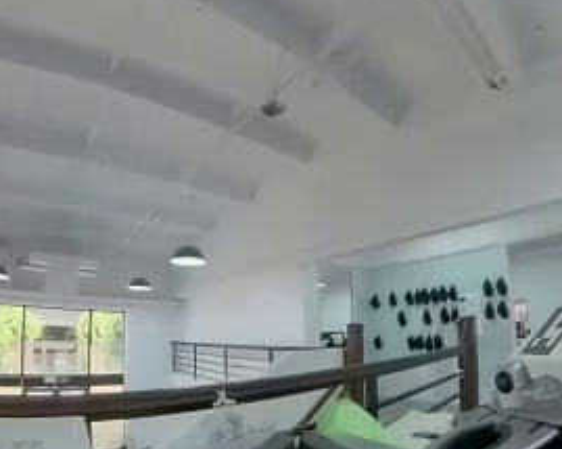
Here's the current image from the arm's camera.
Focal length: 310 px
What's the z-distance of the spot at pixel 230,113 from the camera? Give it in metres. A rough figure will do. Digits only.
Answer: 3.6
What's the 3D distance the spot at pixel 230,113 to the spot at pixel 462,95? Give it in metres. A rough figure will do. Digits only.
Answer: 2.5
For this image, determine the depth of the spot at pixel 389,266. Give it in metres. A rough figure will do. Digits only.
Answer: 4.9
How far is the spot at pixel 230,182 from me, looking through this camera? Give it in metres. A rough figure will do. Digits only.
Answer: 4.9
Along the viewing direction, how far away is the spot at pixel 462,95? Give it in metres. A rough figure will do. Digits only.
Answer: 3.0
